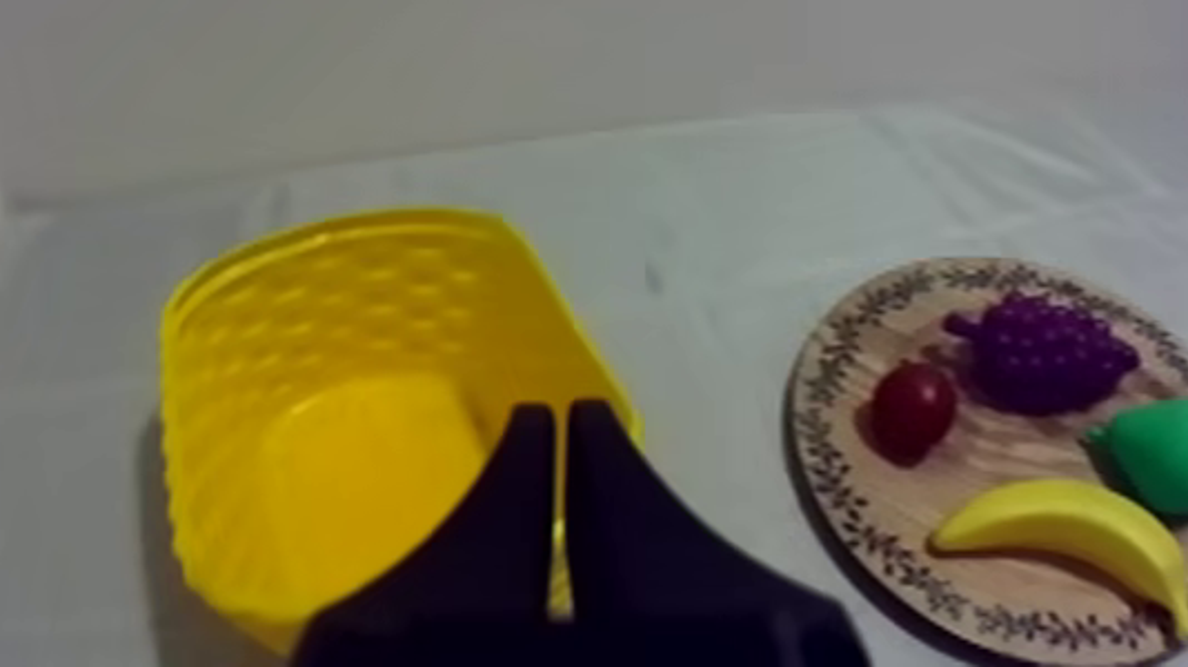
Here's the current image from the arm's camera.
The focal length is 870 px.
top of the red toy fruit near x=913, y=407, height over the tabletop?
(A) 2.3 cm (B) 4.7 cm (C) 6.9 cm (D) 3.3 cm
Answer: (B)
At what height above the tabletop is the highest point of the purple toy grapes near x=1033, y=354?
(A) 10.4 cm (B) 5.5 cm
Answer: (B)
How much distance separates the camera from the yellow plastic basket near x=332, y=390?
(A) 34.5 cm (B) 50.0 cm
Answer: (B)
